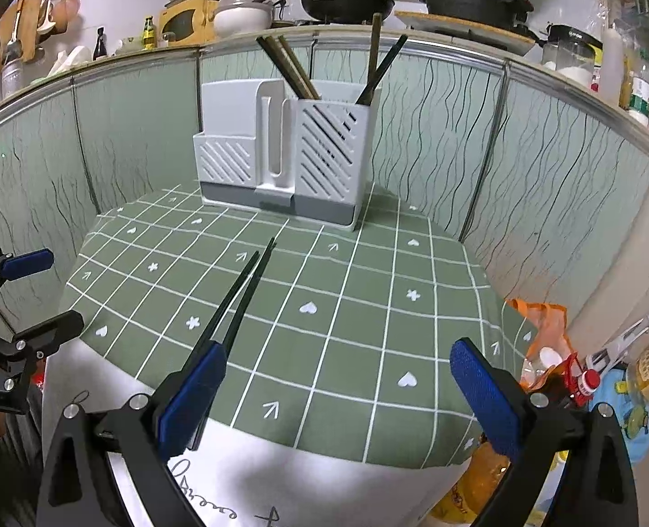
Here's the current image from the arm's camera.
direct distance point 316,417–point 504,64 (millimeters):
650
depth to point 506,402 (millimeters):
63
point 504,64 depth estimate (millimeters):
359
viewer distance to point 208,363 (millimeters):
94
